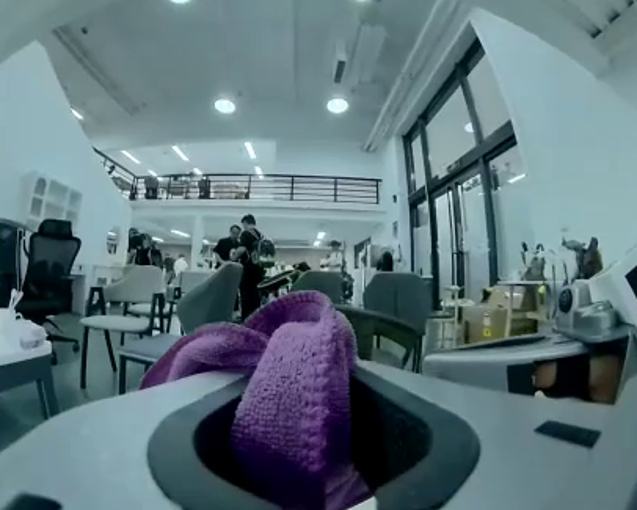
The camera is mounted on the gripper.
1. Quick one: depth of the cloth near (294, 388)?
The z-distance from the camera to the cloth near (294, 388) is 6cm.
2. Quick one: depth of the surface at (320, 214)?
The z-distance from the camera to the surface at (320, 214) is 608cm.
3. Quick one: depth of the surface at (294, 98)?
The z-distance from the camera to the surface at (294, 98) is 492cm.
4. Quick one: depth of the surface at (242, 66)?
The z-distance from the camera to the surface at (242, 66) is 395cm.
5. Quick one: depth of the surface at (446, 200)?
The z-distance from the camera to the surface at (446, 200) is 417cm.
6. Quick one: depth of the surface at (441, 229)?
The z-distance from the camera to the surface at (441, 229) is 434cm.
